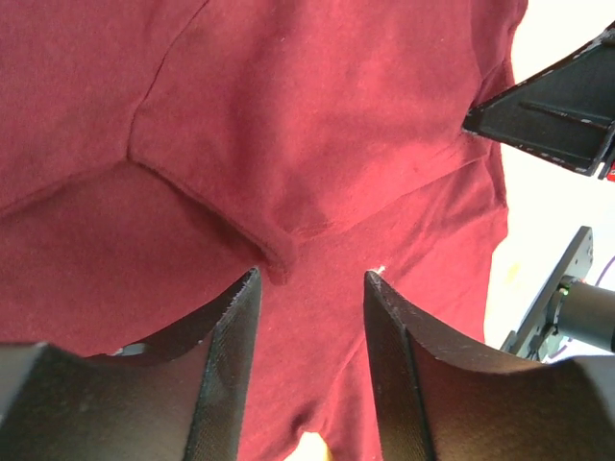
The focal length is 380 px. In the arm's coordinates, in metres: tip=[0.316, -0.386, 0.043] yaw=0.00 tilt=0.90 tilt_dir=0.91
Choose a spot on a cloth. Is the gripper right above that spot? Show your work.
Cloth: pixel (190, 143)
Spot straight below the gripper: (279, 270)
Error right in the image ≈ -0.038 m
Error up in the image ≈ 0.054 m
Image right, in the arm's axes = (cos(yaw), sin(yaw)) = (cos(0.00), sin(0.00)) = (1.000, 0.000)
Image up, in the arm's axes = (-sin(yaw), cos(yaw)) = (0.000, 1.000)
Move = error right × image right + error up × image up = -0.038 × (1.000, 0.000) + 0.054 × (0.000, 1.000) = (-0.038, 0.054) m
Goal = tip + move = (0.316, -0.386) + (-0.038, 0.054) = (0.278, -0.332) m
Length of the move = √((-0.038)² + 0.054²) = 0.066 m
Lined up (within 0.02 m)? 0.066 ≥ 0.02, so no
